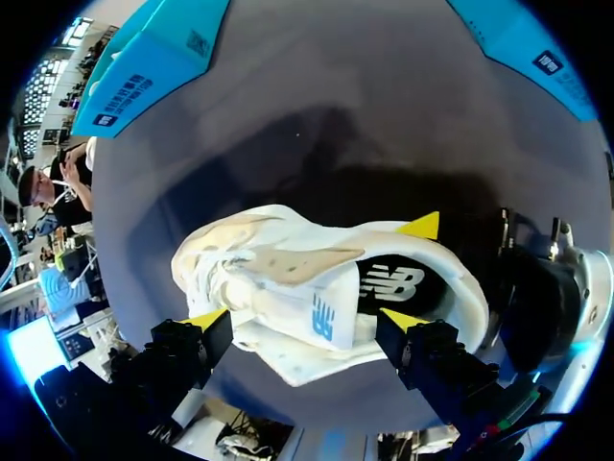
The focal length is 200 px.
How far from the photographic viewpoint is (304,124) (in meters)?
0.187

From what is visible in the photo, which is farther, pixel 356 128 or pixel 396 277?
pixel 356 128

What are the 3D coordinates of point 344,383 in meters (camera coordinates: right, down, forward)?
(0.055, 0.207, 0.224)

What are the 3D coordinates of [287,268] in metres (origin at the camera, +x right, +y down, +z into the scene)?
(-0.010, 0.017, 0.105)

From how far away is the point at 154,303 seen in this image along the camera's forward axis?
0.309 m

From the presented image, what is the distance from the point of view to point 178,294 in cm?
27.6

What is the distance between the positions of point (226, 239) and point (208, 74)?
25.6 centimetres

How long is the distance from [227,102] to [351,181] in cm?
18.5

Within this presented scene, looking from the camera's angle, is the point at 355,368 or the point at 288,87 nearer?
the point at 288,87

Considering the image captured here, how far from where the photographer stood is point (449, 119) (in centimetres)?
14.6

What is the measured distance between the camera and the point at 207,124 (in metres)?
0.215

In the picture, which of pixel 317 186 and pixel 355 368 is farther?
pixel 355 368

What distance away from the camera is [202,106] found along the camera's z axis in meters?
0.213

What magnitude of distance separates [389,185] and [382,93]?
0.100 metres

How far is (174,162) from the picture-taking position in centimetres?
23.8

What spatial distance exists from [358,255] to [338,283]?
0.059 ft

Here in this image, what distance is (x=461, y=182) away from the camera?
0.155 meters

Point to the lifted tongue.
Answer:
(321, 307)
